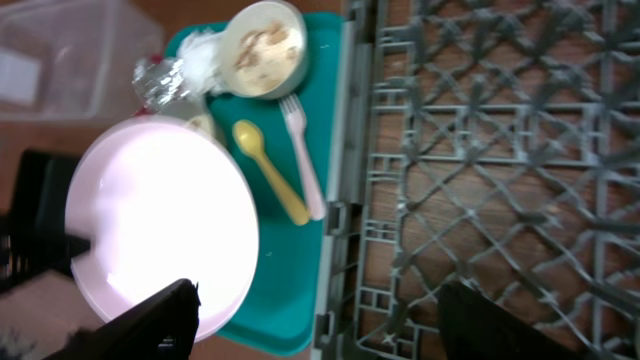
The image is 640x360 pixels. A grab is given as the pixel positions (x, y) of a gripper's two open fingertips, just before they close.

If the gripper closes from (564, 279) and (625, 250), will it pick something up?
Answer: No

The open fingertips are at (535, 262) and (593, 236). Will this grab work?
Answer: Yes

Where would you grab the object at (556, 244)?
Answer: [[547, 259], [580, 240]]

